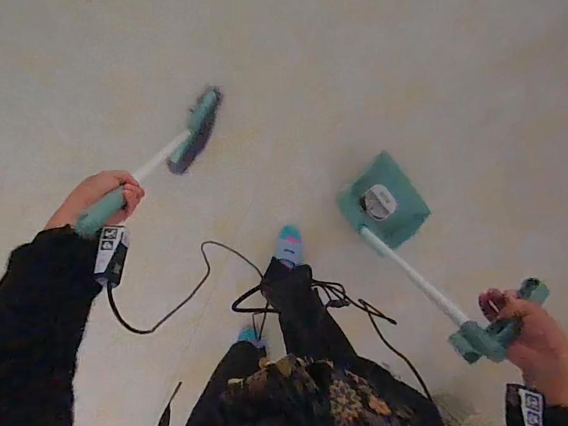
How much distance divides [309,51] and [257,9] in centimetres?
25.9

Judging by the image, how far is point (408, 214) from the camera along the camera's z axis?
118.1 cm

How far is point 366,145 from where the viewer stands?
46.34 inches

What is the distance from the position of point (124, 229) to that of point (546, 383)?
54.3 cm

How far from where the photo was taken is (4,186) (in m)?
1.729

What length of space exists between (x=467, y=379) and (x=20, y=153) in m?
2.130

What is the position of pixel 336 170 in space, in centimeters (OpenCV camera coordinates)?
(18.0, -14.8, 124.3)

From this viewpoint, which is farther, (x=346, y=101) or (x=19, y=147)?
(x=19, y=147)

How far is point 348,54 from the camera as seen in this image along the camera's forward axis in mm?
1133

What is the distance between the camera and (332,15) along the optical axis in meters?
1.106

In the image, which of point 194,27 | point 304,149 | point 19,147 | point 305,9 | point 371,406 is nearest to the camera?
point 371,406

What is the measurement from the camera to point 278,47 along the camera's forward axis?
119.0 centimetres

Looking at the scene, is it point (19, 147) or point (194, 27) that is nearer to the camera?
point (194, 27)

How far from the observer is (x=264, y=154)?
1309mm

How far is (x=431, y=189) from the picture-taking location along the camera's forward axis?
1152 millimetres

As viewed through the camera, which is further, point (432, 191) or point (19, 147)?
point (19, 147)

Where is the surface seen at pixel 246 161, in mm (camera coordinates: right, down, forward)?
(-137, -189, 1314)

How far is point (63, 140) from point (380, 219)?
64.17 inches

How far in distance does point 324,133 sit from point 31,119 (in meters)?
1.475

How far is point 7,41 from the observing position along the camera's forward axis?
1550mm

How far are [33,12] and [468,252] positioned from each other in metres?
1.924

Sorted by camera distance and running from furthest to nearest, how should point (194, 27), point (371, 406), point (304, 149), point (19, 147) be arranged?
point (19, 147), point (194, 27), point (304, 149), point (371, 406)

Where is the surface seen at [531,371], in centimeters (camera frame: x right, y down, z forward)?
(30.7, 19.6, 44.5)
